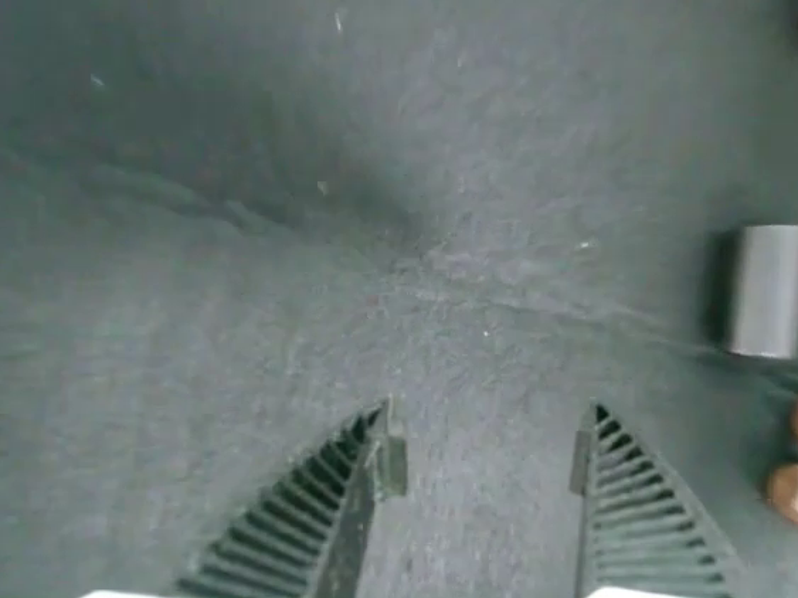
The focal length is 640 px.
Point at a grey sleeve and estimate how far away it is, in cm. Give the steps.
Position in the image: (768, 291)
Endpoints: (760, 356), (778, 225)
Apparent size = √((778 - 760)² + (356 - 225)²) = 132 px
Actual size ≈ 3.3 cm
Depth = focal length × actual size / apparent size = 640 × 3.3 / 132 = 16.0 cm
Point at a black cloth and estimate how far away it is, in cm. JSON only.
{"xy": [214, 213], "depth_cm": 16.4}
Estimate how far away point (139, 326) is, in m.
0.17
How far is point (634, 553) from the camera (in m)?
0.09
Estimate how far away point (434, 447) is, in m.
0.17
